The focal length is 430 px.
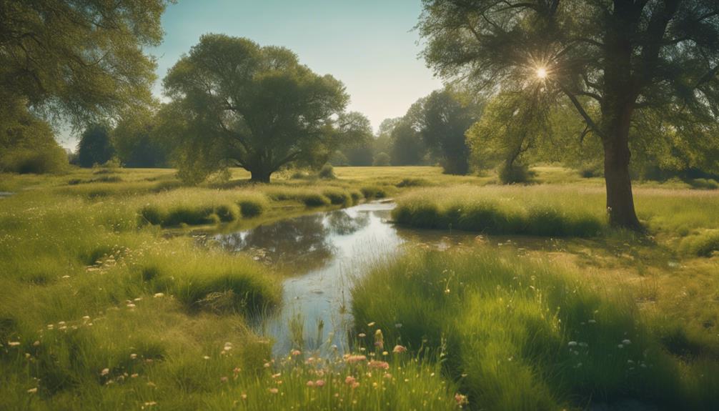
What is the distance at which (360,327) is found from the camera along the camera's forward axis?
6695mm

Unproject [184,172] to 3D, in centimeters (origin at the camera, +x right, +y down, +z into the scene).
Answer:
(-1421, -266, 3447)

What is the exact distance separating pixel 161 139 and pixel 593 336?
35.5 metres

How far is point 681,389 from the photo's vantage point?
4.59 m

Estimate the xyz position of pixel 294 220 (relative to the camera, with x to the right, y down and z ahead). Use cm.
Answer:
(-346, 79, 2253)

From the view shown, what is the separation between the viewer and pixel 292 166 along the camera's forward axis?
4178 centimetres

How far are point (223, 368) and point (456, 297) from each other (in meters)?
3.42

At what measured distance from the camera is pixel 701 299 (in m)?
6.97

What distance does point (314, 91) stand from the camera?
37.7m

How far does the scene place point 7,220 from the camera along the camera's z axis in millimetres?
11664

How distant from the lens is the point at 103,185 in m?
32.8

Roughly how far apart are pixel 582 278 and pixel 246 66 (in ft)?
114

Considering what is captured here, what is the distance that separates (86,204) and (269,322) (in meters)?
13.5

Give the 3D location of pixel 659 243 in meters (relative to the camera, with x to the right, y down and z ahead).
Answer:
(8.63, 1.09, 12.25)

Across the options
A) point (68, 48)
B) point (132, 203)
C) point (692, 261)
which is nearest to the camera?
point (692, 261)

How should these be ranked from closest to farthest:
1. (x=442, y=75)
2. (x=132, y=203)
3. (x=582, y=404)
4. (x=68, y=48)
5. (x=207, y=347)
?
(x=582, y=404) < (x=207, y=347) < (x=68, y=48) < (x=442, y=75) < (x=132, y=203)

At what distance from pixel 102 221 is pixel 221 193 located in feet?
38.0

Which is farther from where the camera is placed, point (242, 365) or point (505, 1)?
point (505, 1)

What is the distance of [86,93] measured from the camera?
12.8m

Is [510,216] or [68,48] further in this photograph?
[510,216]

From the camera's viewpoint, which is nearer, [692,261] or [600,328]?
[600,328]

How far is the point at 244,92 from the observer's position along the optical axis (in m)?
35.4

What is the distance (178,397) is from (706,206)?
58.0 feet
